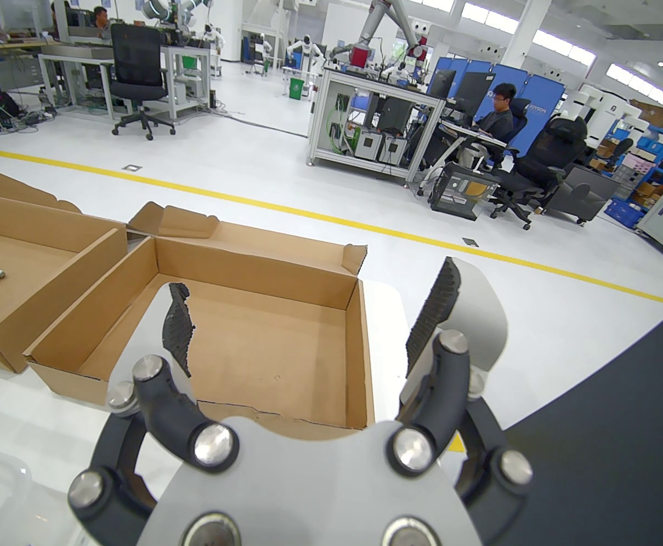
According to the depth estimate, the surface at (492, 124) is 2.42 m from the camera.
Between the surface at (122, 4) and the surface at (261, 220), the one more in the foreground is the surface at (261, 220).
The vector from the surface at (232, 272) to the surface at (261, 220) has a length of 1.47 m.
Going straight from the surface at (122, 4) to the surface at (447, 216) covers 3.94 m.
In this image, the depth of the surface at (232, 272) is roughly 0.40 m.
